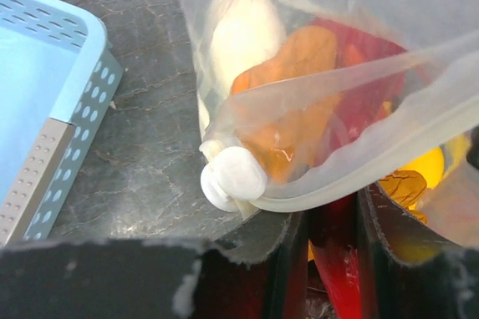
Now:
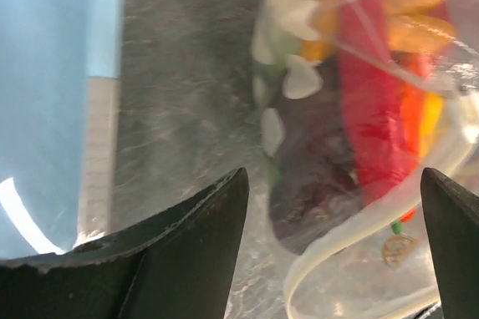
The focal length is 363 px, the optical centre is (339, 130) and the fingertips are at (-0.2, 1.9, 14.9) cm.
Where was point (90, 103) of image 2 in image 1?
[40, 137]
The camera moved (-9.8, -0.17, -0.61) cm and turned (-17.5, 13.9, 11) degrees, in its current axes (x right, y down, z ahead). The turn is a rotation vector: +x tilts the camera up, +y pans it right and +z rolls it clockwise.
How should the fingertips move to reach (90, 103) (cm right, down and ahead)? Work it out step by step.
Match in image 1: (40, 137)
Lens distortion: small
With the camera's turn undone = (40, 137) rotated by (17.5, -13.9, -11) degrees = (-160, 96)
Parallax in x = -160 - 90 = -250 px
Pixels from centre = -160 - 339 = -499 px
Depth = (focal length * move right - pixels from centre * move ahead) / parallax = (363 * (-9.8) - (-499) * (-0.61)) / (-250) = (-3557.4 - 304.39) / (-250) = -3861.79 / (-250) = 15.4 cm
Right of the camera = (x - centre x) * depth / focal length = (90 - 339) * 15.4 / 363 = -10.6 cm
Down from the camera = (y - centre y) * depth / focal length = (103 - 130) * 15.4 / 363 = -1.1 cm
Offset = (right, down, depth) - fingertips = (-10.6, -1.1, 15.4) - (-0.2, 1.9, 14.9) = (-10.4, -3.0, 0.5) cm
Between the fingers? no
